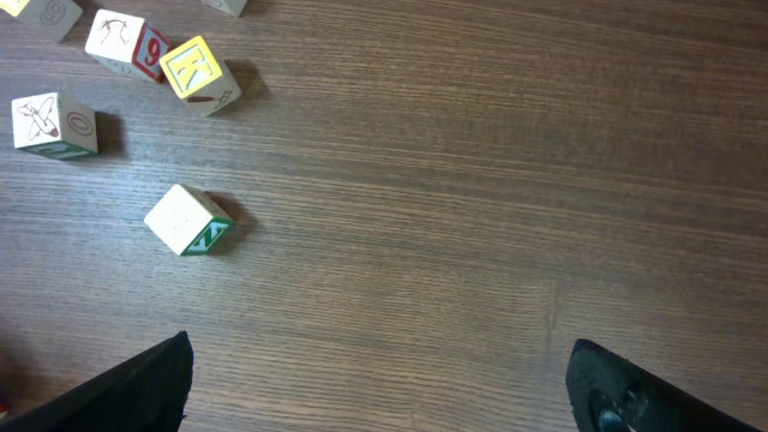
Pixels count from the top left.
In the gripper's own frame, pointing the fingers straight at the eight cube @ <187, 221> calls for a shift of 109 mm to the left and 23 mm down.
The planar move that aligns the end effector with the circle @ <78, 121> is 190 mm to the left and 24 mm up.
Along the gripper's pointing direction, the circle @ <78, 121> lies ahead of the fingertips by 171 mm.
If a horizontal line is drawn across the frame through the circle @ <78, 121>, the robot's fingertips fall below it.
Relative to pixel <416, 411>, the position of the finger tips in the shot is higher.
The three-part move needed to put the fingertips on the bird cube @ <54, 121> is 193 mm to the left, 27 mm up and 156 mm forward.
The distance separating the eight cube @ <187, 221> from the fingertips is 167 mm.
